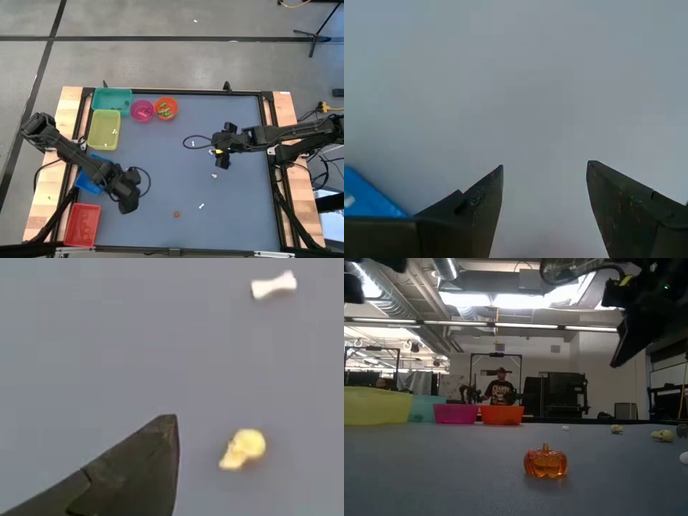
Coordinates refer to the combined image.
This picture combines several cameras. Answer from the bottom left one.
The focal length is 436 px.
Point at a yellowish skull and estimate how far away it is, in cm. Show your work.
Location: (243, 449)
Opposite edges: (220, 460), (262, 437)
Span in the image = √((262 − 220)² + (460 − 437)²) = 48 px
Real span ≈ 2.3 cm
Distance = focal length × real span ÷ span in the image = 436 × 2.3 ÷ 48 = 20.9 cm
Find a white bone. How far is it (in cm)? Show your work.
Location: (273, 288)
Opposite edges: (250, 291), (296, 279)
Span in the image = √((296 − 250)² + (291 − 279)²) = 48 px
Real span ≈ 2.6 cm
Distance = focal length × real span ÷ span in the image = 436 × 2.6 ÷ 48 = 23.6 cm
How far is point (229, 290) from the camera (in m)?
0.23
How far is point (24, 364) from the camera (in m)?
0.21
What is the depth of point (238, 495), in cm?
21.3
